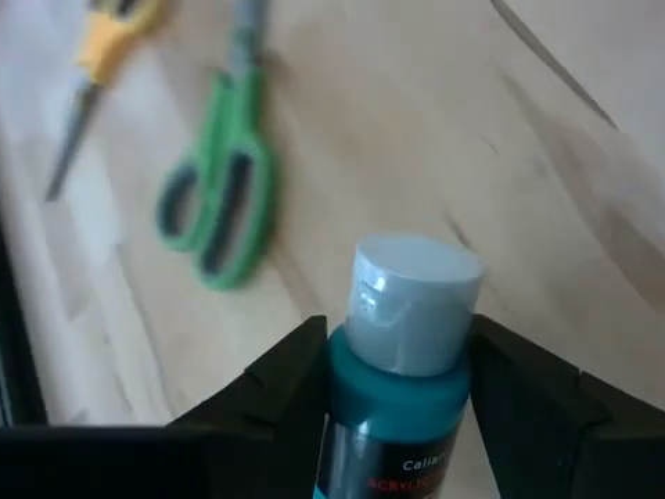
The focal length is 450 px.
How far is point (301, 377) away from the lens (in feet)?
0.239

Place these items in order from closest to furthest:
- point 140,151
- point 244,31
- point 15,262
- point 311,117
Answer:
point 311,117, point 244,31, point 140,151, point 15,262

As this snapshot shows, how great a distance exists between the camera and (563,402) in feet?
0.207

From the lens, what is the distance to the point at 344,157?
18.1 cm

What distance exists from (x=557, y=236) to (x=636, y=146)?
33 mm

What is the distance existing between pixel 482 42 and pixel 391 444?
13.2 centimetres

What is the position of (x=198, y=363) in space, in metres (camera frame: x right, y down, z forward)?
(-0.066, 0.057, 0.226)

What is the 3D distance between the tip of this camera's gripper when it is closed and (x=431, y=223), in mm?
59

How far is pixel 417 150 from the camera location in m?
0.162

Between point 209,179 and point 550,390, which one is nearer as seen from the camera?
point 550,390

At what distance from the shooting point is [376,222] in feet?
0.560

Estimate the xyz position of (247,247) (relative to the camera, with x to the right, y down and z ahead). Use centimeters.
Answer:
(-3.7, -0.1, 19.8)

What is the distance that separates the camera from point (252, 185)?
0.203 metres

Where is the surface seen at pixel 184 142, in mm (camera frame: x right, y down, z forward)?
(-78, -57, 244)

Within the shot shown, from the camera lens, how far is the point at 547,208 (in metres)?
0.134

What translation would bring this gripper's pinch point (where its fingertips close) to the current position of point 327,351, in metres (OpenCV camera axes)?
(-0.018, 0.000, -0.018)

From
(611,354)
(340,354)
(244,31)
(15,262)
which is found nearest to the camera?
(340,354)

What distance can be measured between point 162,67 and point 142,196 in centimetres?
7.4

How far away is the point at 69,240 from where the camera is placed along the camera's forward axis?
12.24 inches

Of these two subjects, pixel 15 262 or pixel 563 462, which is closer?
pixel 563 462

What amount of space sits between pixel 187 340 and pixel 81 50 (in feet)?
0.668

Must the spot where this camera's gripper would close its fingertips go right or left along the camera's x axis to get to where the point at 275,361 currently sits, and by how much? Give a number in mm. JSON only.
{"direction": "left", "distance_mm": 27}

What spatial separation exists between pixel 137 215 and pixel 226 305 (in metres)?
0.091

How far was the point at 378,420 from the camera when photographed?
0.085 m

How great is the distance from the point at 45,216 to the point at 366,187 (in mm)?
273

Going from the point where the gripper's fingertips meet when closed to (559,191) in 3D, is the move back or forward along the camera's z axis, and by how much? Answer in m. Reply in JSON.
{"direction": "forward", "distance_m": 0.024}

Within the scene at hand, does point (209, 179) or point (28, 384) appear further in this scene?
point (28, 384)
